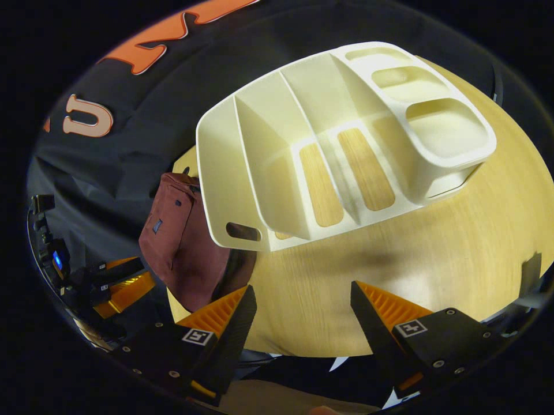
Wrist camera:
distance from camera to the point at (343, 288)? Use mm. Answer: Its depth is about 244 mm.
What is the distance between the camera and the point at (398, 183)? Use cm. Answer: The point at (398, 183) sits about 23.1 cm away.
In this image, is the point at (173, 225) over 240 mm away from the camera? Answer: yes
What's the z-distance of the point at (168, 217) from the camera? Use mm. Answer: I'd say 390 mm.
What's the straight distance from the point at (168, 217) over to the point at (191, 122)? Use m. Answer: Close to 0.388 m.
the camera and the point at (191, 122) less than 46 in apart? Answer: yes
